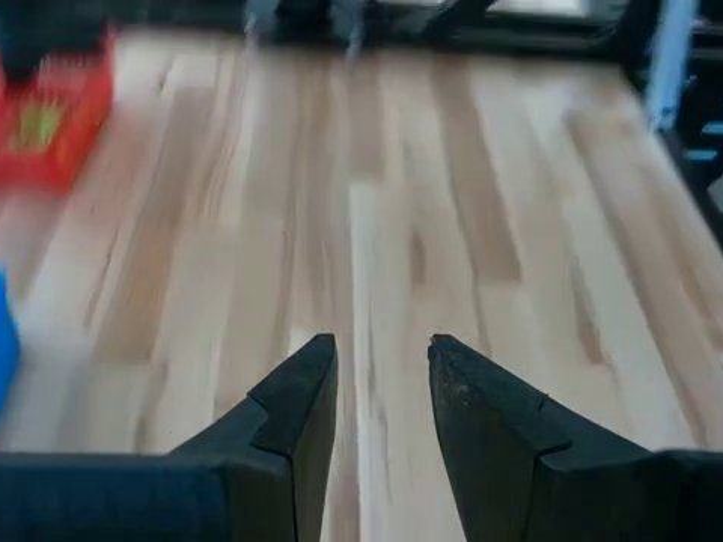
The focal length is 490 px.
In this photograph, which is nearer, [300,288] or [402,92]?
[300,288]

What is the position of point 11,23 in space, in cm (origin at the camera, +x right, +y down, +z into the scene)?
(-18.1, -12.8, 24.3)

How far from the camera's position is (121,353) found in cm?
30.7

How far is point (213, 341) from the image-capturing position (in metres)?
0.320

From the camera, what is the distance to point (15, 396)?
0.283 metres

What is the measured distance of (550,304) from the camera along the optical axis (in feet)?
1.215

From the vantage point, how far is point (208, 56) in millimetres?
496

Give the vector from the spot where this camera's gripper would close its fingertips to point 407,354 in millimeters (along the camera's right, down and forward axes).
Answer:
(25, 37, 222)

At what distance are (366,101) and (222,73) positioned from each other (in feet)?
0.485

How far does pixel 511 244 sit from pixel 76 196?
34.9 centimetres

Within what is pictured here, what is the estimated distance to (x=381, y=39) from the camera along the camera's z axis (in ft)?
1.744

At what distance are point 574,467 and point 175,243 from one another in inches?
13.73

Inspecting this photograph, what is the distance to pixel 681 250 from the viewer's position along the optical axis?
0.419 m

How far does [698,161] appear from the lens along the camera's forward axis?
68.1 cm

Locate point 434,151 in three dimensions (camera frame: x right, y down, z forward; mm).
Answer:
(66, -110, 452)

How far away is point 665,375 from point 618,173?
20.5 centimetres

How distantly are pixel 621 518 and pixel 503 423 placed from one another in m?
0.023

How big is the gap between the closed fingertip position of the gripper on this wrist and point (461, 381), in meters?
0.028

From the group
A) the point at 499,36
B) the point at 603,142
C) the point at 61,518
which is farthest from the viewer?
the point at 499,36

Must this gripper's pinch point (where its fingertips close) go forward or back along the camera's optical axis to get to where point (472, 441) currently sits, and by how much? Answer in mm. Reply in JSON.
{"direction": "back", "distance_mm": 29}

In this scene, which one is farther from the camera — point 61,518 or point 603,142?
point 603,142

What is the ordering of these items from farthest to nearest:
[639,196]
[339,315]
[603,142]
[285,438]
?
[603,142]
[639,196]
[339,315]
[285,438]

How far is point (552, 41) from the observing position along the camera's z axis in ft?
1.828

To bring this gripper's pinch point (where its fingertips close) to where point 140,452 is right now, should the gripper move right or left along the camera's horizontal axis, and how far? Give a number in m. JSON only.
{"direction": "left", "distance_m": 0.134}

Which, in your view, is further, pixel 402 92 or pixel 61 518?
pixel 402 92

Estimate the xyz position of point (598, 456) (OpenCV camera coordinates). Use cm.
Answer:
(2.8, 2.2, 5.9)

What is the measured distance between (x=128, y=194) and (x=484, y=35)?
413mm
